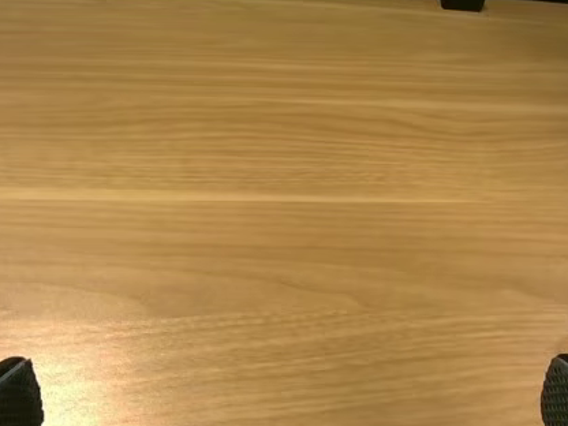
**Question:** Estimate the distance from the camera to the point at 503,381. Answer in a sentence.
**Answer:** That's 244mm.

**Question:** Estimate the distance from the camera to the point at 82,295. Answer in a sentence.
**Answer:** That's 251mm.

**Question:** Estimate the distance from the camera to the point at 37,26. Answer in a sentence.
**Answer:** That's 430mm.

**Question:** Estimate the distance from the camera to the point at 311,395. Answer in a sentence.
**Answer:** That's 229mm.

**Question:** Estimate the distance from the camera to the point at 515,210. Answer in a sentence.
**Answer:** That's 335mm.

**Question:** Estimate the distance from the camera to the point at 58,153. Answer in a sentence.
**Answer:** That's 321mm.

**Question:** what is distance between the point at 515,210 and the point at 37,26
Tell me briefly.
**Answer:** Best guess: 390mm.

